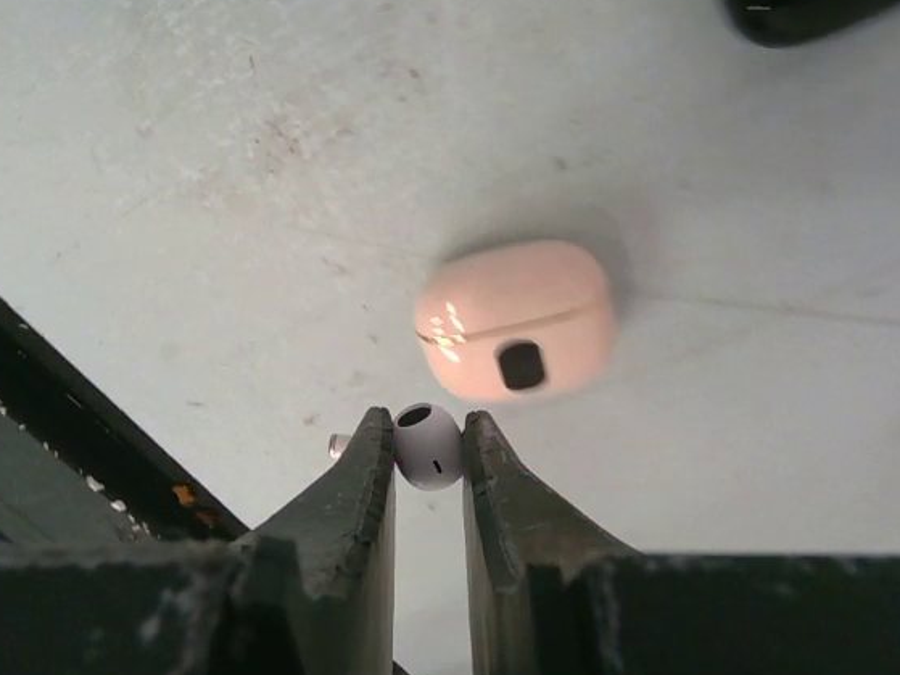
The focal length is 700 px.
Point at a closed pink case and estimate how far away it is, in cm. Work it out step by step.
Position in the image: (516, 319)
Endpoints: (417, 336), (613, 306)
Size in pixels = √((613 − 417)² + (336 − 306)²) = 198 px
True size ≈ 5.3 cm
Distance = focal length × true size ÷ size in pixels = 700 × 5.3 ÷ 198 = 18.7 cm
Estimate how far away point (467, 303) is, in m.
0.182
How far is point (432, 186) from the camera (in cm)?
18.5
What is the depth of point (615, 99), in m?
0.169
